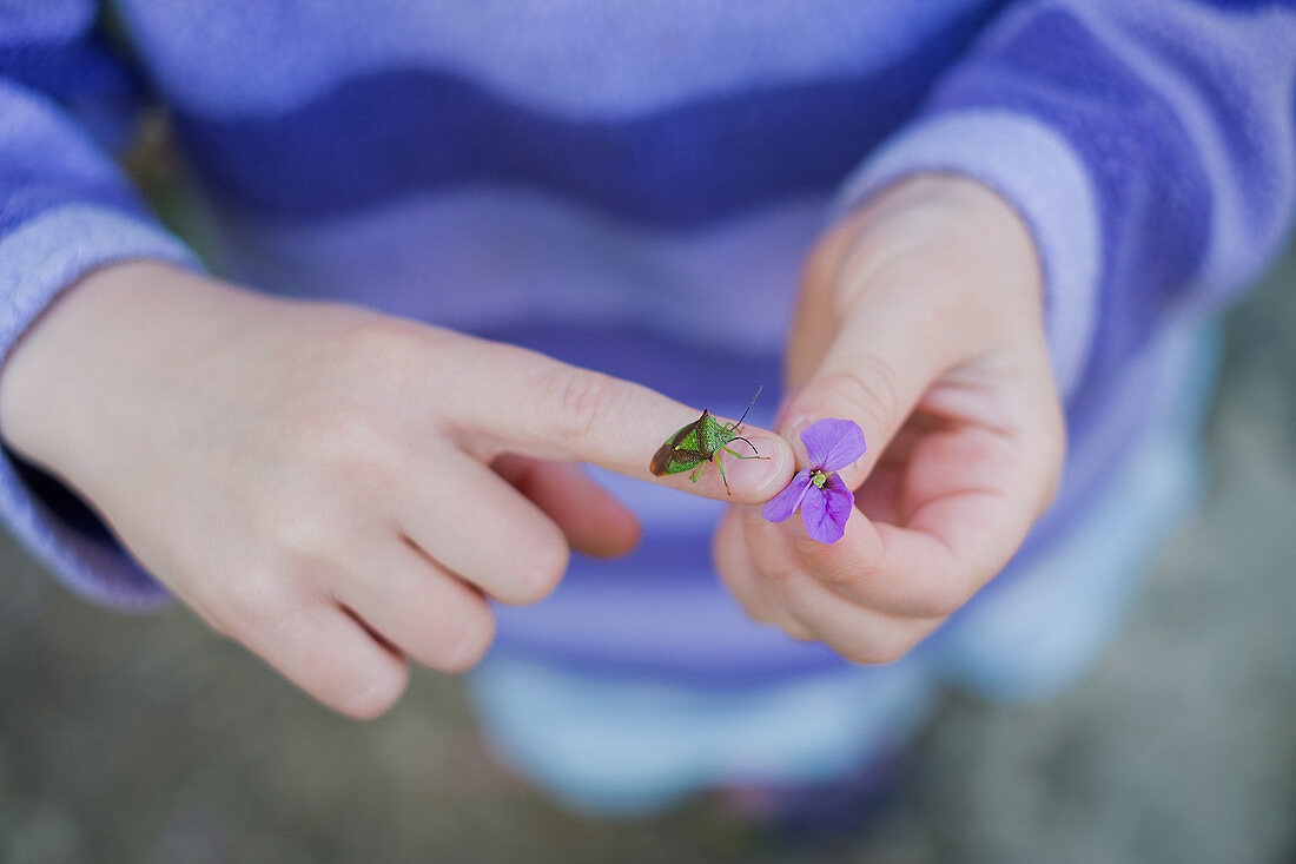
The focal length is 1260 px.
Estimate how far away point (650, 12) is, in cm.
24.1
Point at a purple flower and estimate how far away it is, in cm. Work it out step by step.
Position in the image: (821, 480)
Endpoints: (806, 532), (842, 421)
Size in pixels = √((842 − 806)² + (532 − 421)²) = 117 px
Real size ≈ 1.7 cm
Depth = focal length × real size / size in pixels = 1260 × 1.7 / 117 = 18.3 cm
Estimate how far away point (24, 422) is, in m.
0.216
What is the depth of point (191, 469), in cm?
20.7
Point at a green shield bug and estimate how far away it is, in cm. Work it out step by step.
Position in the image: (702, 447)
Endpoints: (648, 468), (760, 394)
Size in pixels = √((760 − 648)² + (468 − 394)²) = 134 px
Real size ≈ 2.1 cm
Depth = focal length × real size / size in pixels = 1260 × 2.1 / 134 = 19.7 cm
